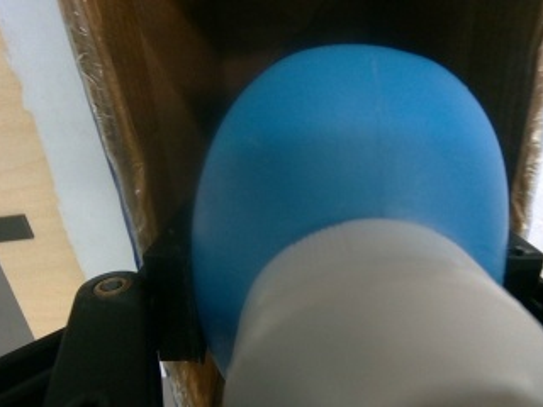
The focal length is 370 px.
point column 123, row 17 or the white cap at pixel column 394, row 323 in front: The white cap at pixel column 394, row 323.
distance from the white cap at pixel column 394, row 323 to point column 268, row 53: 21.0 cm.
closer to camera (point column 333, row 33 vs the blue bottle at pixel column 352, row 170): The blue bottle at pixel column 352, row 170.
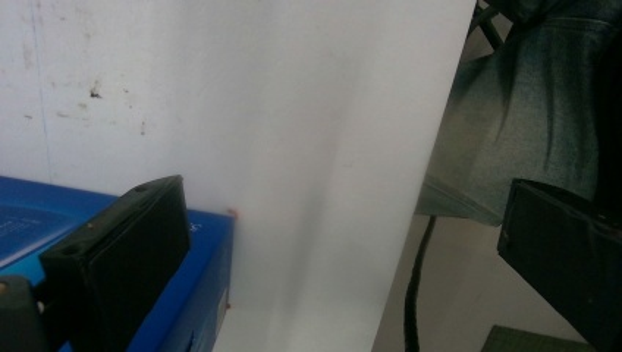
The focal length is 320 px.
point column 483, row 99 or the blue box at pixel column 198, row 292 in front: The blue box at pixel column 198, row 292.
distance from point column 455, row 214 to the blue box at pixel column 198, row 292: 31.5 cm.
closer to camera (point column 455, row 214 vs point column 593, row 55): Point column 593, row 55.
